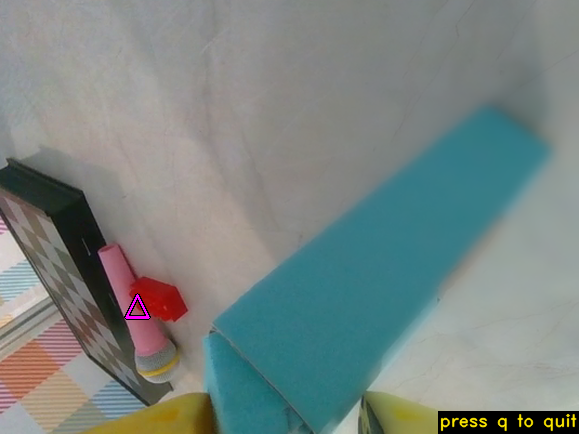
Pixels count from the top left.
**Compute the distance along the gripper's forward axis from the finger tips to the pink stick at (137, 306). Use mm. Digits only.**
313

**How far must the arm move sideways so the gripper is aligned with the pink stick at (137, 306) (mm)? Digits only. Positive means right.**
-153

